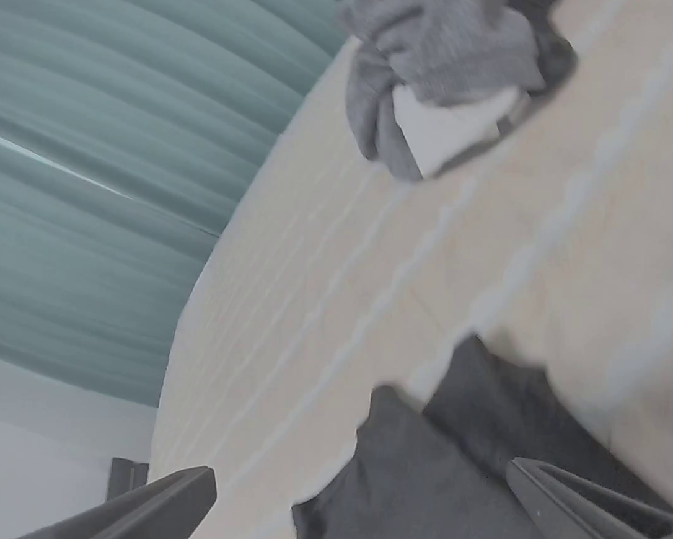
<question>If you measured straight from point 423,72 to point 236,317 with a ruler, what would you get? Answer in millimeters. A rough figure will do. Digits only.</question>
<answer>490</answer>
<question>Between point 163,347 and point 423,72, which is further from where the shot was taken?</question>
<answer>point 163,347</answer>
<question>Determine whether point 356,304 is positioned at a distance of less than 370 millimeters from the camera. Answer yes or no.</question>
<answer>yes</answer>
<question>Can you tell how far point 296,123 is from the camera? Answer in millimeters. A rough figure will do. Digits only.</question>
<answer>967</answer>
